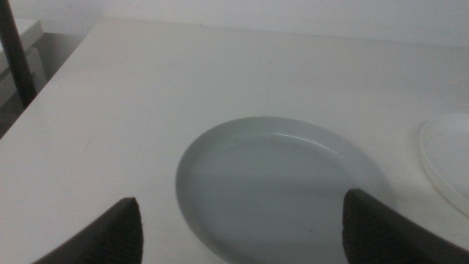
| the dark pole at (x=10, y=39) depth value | 0.362 m. |
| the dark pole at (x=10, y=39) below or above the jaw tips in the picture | Above. |
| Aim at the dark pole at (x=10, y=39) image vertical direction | Up. |
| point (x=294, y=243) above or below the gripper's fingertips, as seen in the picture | Below. |
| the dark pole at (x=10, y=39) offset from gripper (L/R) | Left: 0.248 m. |
